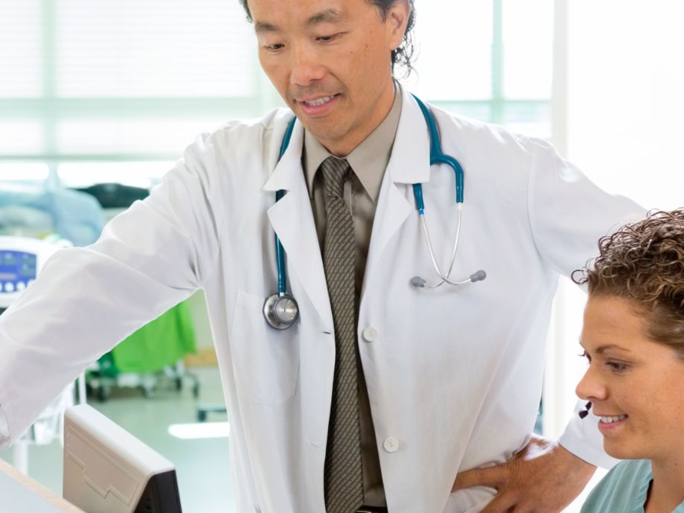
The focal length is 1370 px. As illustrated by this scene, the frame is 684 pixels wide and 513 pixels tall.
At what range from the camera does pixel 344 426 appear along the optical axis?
1910mm

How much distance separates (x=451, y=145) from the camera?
6.57 feet

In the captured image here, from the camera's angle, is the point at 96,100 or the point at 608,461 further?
the point at 96,100

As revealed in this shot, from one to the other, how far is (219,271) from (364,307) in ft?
0.86

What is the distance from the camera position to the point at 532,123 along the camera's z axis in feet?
23.7

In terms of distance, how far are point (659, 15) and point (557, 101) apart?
381 millimetres

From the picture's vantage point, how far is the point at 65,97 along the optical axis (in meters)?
6.20

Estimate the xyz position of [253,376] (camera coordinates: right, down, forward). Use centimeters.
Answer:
(-12, 17, 194)

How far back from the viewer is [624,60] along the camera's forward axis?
430 cm

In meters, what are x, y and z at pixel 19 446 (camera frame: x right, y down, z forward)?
(-0.95, 0.56, 3.97)

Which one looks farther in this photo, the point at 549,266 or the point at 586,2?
the point at 586,2

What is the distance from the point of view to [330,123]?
1911 mm

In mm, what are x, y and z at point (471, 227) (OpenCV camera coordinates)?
(178, -40, 1959)

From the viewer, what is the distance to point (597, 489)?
1682mm

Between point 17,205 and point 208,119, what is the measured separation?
3.34 feet

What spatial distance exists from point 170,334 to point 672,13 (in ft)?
8.87

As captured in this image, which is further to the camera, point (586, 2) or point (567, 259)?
point (586, 2)

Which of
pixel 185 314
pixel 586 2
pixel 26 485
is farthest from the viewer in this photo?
pixel 185 314

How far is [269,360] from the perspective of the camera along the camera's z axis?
1.93m

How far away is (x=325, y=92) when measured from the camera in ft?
6.15

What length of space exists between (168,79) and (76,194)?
0.74 meters

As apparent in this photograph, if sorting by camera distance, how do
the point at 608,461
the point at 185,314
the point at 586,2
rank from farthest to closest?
the point at 185,314, the point at 586,2, the point at 608,461

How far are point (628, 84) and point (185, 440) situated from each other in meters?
2.37
